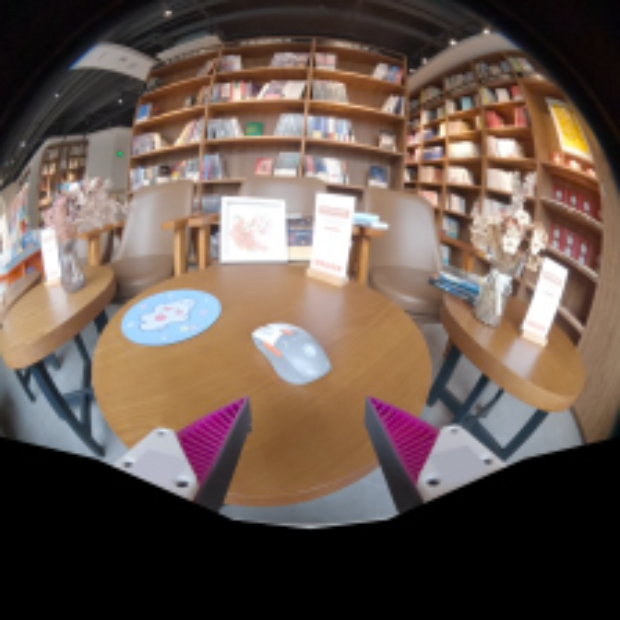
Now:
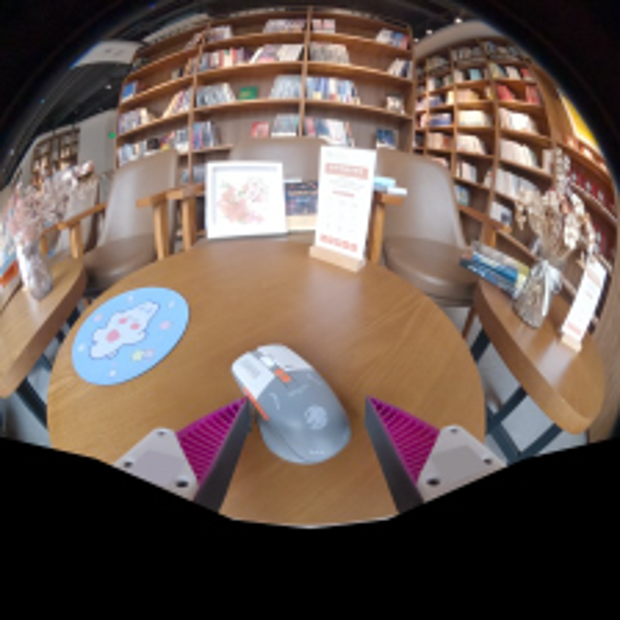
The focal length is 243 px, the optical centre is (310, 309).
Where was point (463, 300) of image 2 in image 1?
[434, 314]
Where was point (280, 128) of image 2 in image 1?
[283, 165]
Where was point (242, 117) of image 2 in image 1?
[248, 152]
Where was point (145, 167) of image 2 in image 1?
[163, 192]
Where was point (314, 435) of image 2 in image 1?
[307, 359]
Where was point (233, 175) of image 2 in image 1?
[244, 209]
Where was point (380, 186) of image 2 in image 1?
[365, 222]
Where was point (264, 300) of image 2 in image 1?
[274, 301]
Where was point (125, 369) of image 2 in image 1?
[175, 336]
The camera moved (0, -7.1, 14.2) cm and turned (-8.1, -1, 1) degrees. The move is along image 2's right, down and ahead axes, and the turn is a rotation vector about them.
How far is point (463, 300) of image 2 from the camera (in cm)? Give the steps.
In image 1: (434, 314)
Lens distortion: too large to triangulate
Estimated depth ≈ 67.0 cm
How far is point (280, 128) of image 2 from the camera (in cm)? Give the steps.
In image 1: (283, 165)
Lens distortion: too large to triangulate
Estimated depth ≈ 140.1 cm
